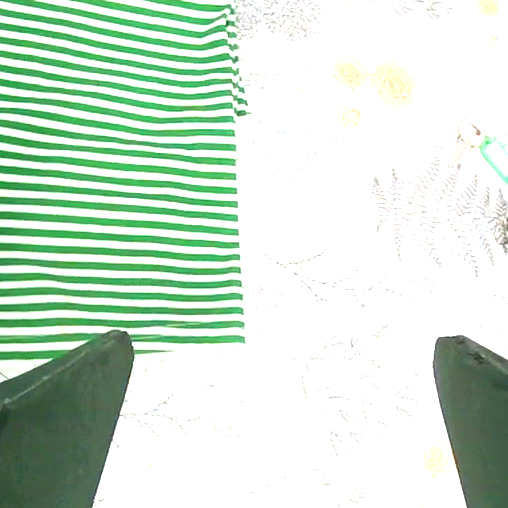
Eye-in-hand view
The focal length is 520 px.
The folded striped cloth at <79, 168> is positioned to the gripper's left.
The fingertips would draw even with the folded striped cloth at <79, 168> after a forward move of 0.184 m.
